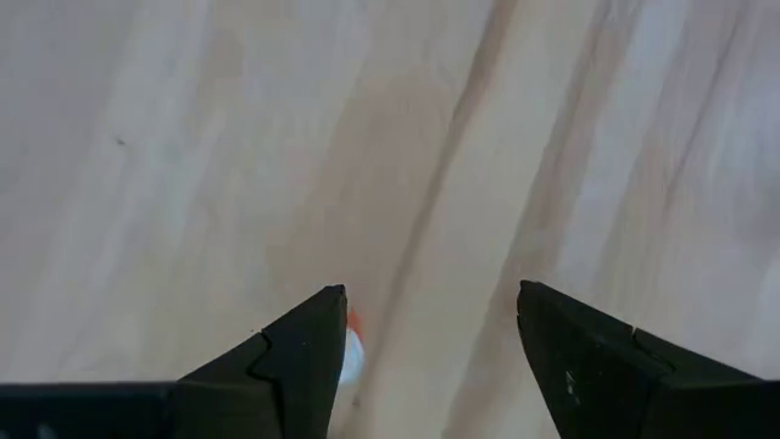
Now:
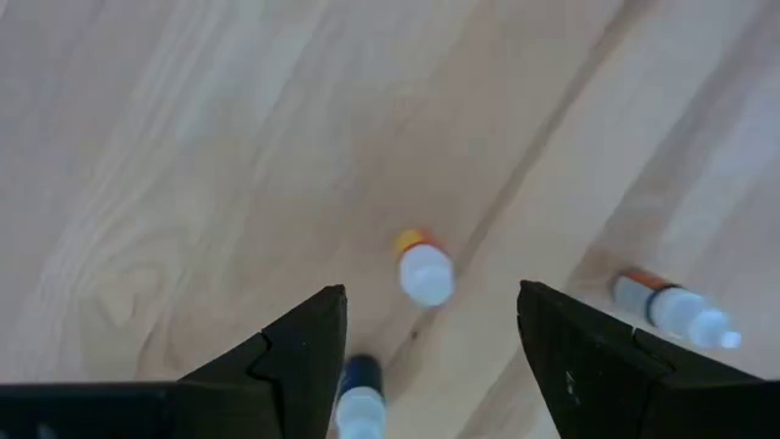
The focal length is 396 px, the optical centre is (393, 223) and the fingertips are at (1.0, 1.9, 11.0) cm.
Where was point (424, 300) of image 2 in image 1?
[354, 377]
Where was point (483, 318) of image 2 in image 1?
[417, 378]
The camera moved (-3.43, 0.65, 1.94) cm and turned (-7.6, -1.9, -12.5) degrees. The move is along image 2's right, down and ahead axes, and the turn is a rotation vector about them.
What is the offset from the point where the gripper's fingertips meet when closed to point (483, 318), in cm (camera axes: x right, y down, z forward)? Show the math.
In image 1: (417, 378)
Lens distortion: small
Corrected for the turn = (417, 378) rotated by (7.6, 1.9, 12.5) degrees = (402, 323)
Disparity in x = 402 - 483 = -81 px
Pixels from centre = 402 - 393 = 9 px
Depth = (focal length · move right - pixels from centre · move ahead) / disparity = (396 · (-3.43) - 9 · 1.94) / (-81) = (-1358.28 - 17.46) / (-81) = -1375.74 / (-81) = 17.0 cm
Right of the camera = (x - centre x) · depth / focal length = (483 - 393) · 17.0 / 396 = 3.9 cm
Down from the camera = (y - centre y) · depth / focal length = (318 - 223) · 17.0 / 396 = 4.1 cm
Offset = (right, down, depth) - fingertips = (3.9, 4.1, 17.0) - (1.0, 1.9, 11.0) = (2.9, 2.2, 6.0) cm
Would the fingertips close on that exact spot? no
